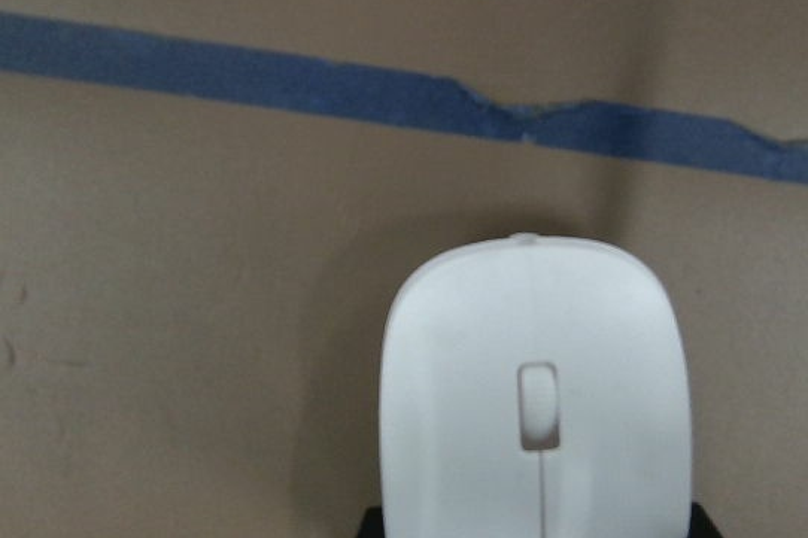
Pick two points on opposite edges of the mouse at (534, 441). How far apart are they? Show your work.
Real size ≈ 5.8 cm
Opposite edges: (380, 441), (690, 441)
Apparent size = 690 - 380 = 310 px
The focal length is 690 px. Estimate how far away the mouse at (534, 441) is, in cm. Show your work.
Depth = focal length * real size / apparent size = 690 * 5.8 / 310 = 12.9 cm
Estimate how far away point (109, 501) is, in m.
0.152
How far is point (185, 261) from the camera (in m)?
0.136
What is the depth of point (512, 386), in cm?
12.5
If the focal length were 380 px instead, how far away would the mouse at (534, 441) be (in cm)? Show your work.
Depth = focal length * real size / apparent size = 380 * 5.8 / 310 = 7.1 cm
